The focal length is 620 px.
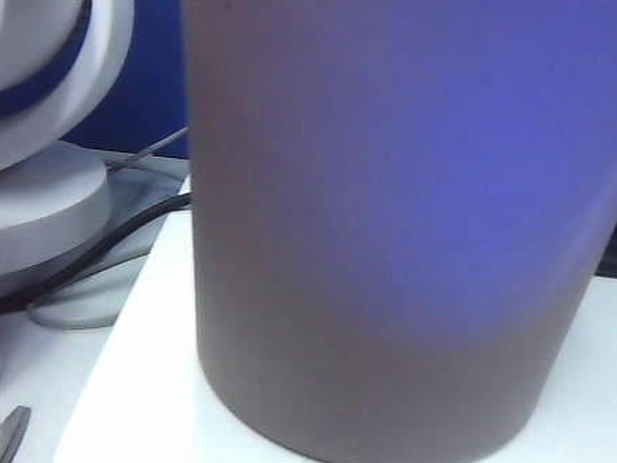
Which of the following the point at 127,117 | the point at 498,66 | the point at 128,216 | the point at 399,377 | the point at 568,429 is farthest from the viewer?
the point at 127,117

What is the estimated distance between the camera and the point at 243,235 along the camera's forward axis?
21.3cm

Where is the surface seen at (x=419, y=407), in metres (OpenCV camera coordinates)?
(0.040, 0.063, 0.221)

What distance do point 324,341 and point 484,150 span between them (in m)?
0.09

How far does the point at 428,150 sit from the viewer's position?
17.0 centimetres

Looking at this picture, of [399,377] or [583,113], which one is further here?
[399,377]

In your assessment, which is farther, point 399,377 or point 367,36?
point 399,377

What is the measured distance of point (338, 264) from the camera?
196 mm

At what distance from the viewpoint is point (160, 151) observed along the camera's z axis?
62.7 centimetres

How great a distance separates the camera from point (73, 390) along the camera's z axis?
0.34 meters

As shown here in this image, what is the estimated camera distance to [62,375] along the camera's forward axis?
35.5cm

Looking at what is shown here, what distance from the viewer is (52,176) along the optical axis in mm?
451

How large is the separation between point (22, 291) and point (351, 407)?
0.27 m

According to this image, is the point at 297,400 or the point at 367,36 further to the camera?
the point at 297,400

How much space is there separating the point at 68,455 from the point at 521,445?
0.18 metres

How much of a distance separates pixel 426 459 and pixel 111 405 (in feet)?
0.42

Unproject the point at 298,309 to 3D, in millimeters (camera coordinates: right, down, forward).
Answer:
(-3, 26, 211)

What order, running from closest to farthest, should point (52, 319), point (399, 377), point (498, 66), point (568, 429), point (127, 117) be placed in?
point (498, 66) → point (399, 377) → point (568, 429) → point (52, 319) → point (127, 117)

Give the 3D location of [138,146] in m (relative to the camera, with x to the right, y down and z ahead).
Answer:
(-0.168, -0.085, 0.639)

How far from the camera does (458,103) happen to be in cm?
16.3

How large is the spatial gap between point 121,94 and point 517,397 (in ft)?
1.63

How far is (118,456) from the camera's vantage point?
23.9 centimetres

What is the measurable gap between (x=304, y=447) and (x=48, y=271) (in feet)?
0.81
